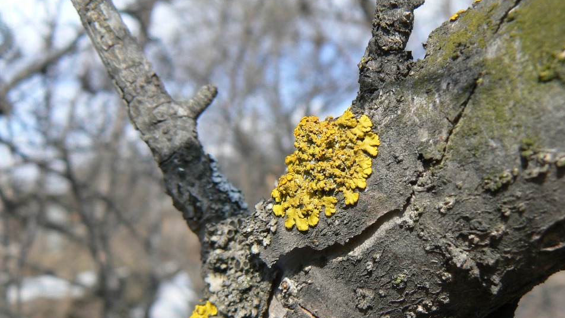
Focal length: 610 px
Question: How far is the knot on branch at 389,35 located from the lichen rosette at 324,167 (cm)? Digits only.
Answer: 3.0

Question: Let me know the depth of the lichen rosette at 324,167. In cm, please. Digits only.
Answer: 12.7

